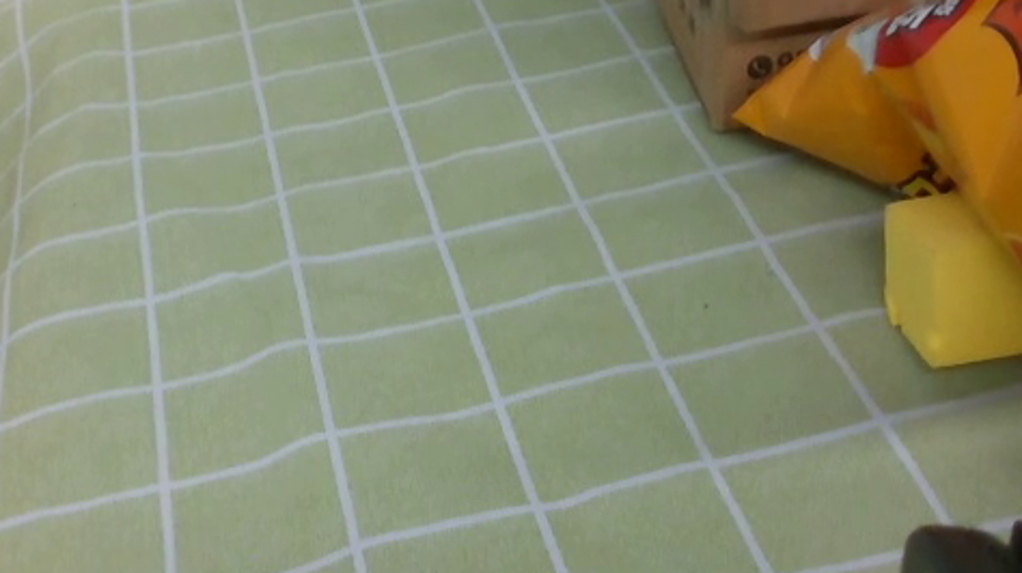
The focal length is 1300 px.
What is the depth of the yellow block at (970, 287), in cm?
36.4
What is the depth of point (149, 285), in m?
0.435
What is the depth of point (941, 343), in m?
0.358
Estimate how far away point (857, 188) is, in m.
0.435
